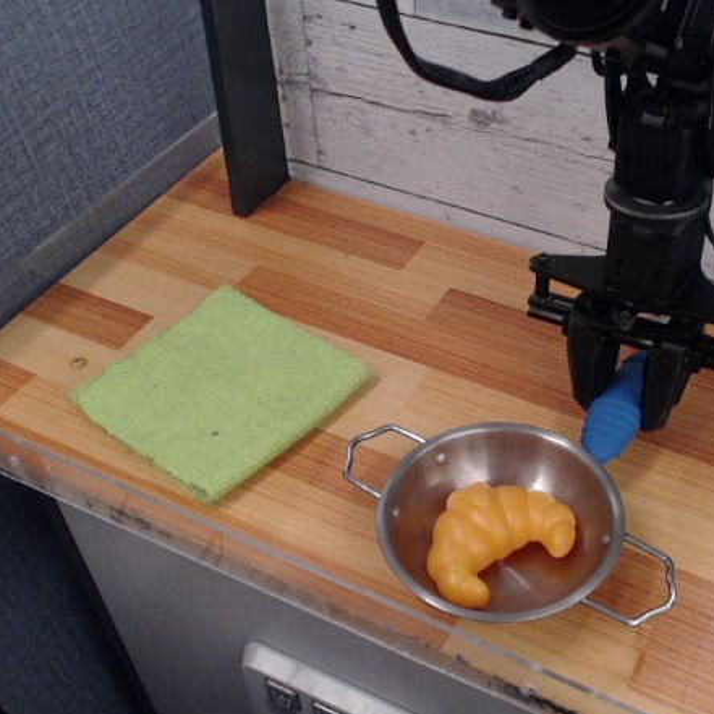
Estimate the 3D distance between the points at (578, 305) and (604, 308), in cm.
1.3
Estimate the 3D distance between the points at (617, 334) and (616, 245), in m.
0.048
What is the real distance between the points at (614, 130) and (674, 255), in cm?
5.4
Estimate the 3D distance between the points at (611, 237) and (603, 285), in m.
0.027
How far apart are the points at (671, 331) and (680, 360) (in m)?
0.018
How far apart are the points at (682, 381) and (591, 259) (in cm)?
6.6
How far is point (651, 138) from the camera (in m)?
0.362
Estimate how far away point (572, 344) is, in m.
0.432
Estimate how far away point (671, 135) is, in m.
0.357
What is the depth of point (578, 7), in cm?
27.6
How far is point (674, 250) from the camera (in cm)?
38.6
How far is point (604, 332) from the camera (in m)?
0.425
